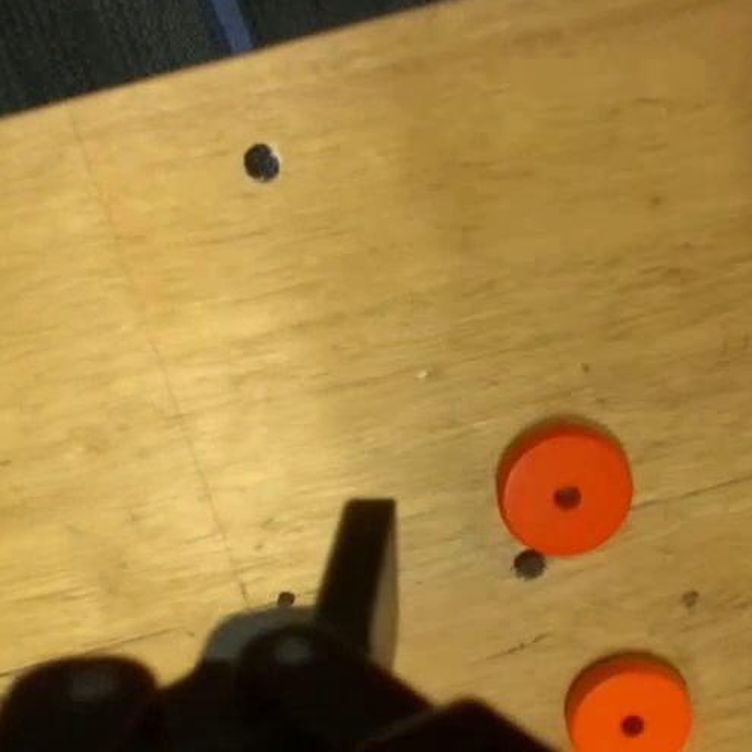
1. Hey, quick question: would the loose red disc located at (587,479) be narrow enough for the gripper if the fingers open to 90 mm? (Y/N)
Y.
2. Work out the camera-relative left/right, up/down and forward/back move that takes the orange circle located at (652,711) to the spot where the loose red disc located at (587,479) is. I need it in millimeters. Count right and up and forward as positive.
-21, 70, -25
